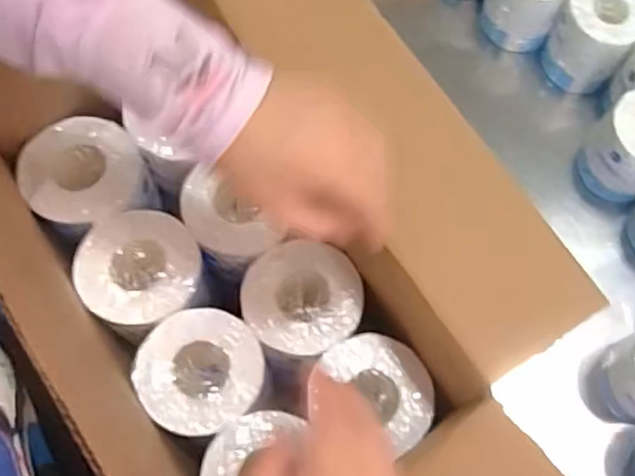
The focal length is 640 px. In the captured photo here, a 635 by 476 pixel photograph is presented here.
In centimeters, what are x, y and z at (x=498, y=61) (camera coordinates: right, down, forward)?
(26.0, -25.2, 90.9)

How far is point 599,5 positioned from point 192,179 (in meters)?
0.542

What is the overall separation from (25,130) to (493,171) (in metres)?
0.392

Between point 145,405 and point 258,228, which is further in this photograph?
point 258,228

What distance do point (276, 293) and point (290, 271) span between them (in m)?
0.022

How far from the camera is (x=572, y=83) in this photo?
82.5 centimetres

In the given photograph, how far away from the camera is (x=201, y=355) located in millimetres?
514

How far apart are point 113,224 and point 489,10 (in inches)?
22.82

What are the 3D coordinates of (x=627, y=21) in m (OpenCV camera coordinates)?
(0.368, -0.257, 0.743)

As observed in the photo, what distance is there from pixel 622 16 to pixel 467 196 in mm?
474

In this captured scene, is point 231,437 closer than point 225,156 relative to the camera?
No

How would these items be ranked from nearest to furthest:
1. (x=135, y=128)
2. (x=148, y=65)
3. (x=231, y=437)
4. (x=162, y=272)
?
(x=148, y=65)
(x=231, y=437)
(x=162, y=272)
(x=135, y=128)

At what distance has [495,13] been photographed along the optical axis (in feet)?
2.770

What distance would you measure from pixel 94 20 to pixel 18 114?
9.88 inches

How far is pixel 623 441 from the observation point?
2.347 ft

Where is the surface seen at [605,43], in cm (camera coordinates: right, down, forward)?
(34.0, -23.0, 74.1)

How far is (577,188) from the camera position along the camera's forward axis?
0.833 metres

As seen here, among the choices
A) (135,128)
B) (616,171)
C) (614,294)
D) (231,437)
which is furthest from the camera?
(614,294)

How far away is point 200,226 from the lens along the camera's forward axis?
0.557 meters

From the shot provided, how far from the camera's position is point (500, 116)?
3.257ft

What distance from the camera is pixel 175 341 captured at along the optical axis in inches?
20.30

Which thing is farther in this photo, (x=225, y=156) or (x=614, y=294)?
(x=614, y=294)

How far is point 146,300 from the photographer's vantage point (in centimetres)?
52.3
